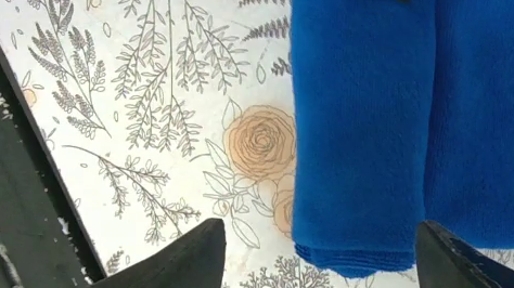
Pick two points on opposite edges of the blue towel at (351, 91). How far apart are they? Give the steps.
Real size: about 5.9 cm
Opposite edges: (292, 90), (430, 93)
Size in pixels = sqrt((430 - 292)^2 + (93 - 90)^2) = 138 px
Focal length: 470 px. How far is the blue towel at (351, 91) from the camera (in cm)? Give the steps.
Depth = focal length * real size / size in pixels = 470 * 5.9 / 138 = 20.1 cm
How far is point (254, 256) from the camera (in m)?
0.251
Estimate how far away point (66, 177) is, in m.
0.262
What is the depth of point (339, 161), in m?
0.196
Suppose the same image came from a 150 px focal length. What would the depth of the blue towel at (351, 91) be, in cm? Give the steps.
Depth = focal length * real size / size in pixels = 150 * 5.9 / 138 = 6.4 cm
